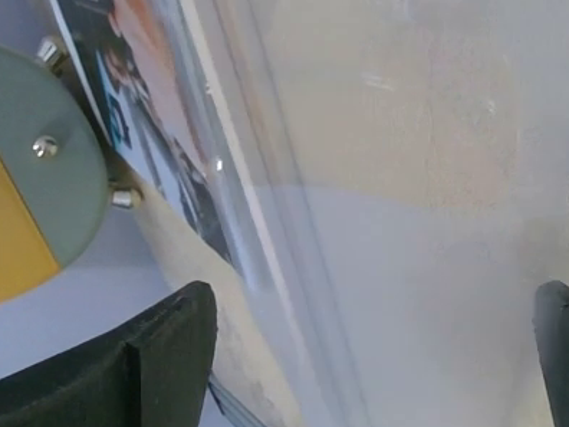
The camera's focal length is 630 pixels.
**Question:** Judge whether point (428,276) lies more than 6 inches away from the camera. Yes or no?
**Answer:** yes

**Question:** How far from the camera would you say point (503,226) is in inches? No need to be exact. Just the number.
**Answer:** 7

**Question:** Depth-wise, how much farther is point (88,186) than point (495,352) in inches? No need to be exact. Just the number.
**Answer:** 16

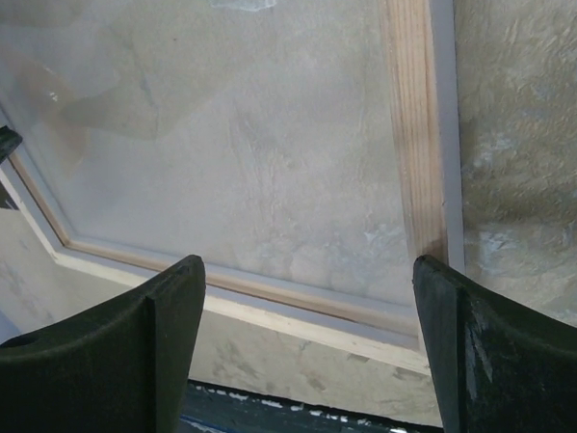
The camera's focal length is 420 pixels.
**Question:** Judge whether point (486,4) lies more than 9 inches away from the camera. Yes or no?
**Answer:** no

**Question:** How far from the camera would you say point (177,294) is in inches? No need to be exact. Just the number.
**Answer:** 5

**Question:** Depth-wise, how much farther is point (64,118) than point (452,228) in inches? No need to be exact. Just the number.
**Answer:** 5

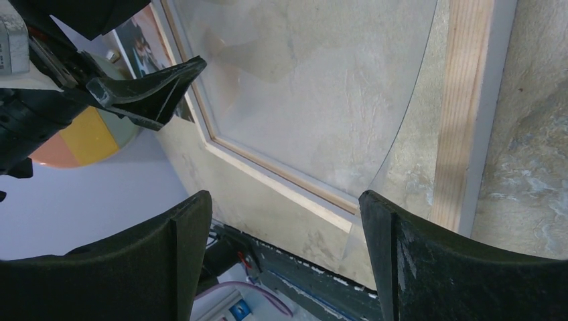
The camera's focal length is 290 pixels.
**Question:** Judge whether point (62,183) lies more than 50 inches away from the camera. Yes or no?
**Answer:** no

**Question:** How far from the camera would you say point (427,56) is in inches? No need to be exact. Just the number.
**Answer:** 5

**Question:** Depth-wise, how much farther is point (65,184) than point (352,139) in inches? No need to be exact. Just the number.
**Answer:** 19

